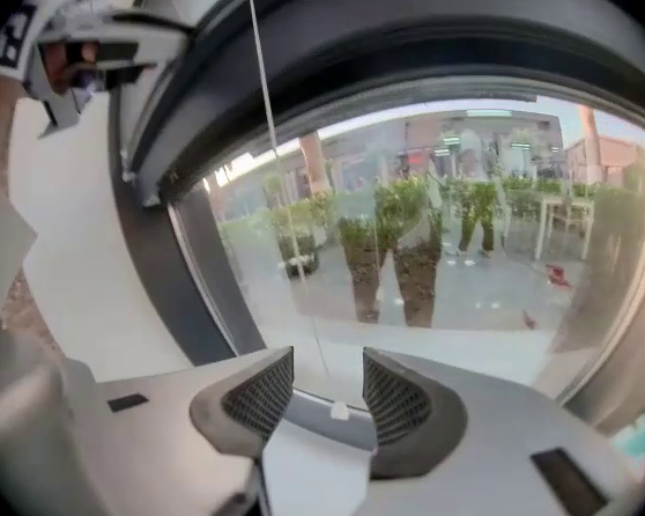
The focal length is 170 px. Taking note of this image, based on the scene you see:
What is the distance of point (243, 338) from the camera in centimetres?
47.6

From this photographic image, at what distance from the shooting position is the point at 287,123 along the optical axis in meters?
0.157

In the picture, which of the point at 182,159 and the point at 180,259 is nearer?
the point at 182,159

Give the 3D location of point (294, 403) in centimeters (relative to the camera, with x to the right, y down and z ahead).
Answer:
(-7.8, 39.0, 38.6)

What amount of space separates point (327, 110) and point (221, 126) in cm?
10.2

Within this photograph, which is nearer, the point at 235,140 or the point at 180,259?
the point at 235,140

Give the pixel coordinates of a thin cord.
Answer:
(264,104)

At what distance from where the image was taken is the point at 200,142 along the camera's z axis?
0.465 feet

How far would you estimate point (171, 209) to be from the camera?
0.336m

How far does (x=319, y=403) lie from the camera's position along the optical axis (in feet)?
1.200

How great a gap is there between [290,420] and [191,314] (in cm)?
38.2

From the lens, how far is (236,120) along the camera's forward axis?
0.128 meters

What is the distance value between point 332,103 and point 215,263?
0.436 meters

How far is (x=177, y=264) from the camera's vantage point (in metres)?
0.356

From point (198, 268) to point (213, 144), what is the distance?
0.352 meters

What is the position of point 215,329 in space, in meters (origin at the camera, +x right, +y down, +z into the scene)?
(-0.305, 0.200, 0.433)

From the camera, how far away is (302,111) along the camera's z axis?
14.0 cm
